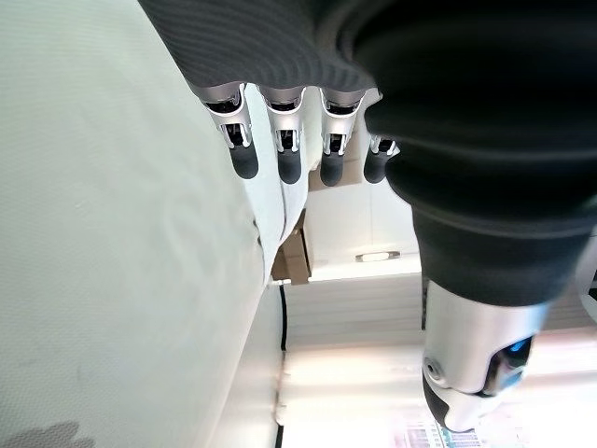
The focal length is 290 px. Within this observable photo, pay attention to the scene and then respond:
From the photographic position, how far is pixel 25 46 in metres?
0.203

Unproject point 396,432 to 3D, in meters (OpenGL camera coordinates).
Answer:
(0.599, -1.306, -1.969)

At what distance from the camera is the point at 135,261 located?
0.956 ft

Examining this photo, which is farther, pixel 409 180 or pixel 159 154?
pixel 159 154

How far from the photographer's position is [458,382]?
0.069m

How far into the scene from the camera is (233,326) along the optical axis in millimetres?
506

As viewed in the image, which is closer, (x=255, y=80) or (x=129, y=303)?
(x=255, y=80)

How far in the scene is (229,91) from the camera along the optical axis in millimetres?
101

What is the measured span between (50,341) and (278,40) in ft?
0.935

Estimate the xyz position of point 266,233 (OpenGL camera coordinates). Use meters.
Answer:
(-0.105, 0.017, -0.722)

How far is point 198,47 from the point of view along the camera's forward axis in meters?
0.075

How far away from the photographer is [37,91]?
0.691 feet

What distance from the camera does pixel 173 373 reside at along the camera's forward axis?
346 millimetres

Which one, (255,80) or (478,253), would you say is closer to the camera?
(478,253)

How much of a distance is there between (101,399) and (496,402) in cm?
32.8

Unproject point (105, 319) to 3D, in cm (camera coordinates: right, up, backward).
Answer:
(-18.8, -7.3, -26.7)

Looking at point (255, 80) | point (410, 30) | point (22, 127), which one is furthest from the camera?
point (22, 127)

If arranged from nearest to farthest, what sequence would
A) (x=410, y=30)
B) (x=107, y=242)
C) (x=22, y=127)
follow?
(x=410, y=30) → (x=22, y=127) → (x=107, y=242)

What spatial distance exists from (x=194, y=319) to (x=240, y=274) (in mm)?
161

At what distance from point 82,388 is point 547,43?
13.89 inches

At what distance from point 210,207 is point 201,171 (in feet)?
0.179

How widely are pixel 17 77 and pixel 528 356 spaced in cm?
32.2

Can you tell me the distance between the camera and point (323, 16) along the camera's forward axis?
55 mm
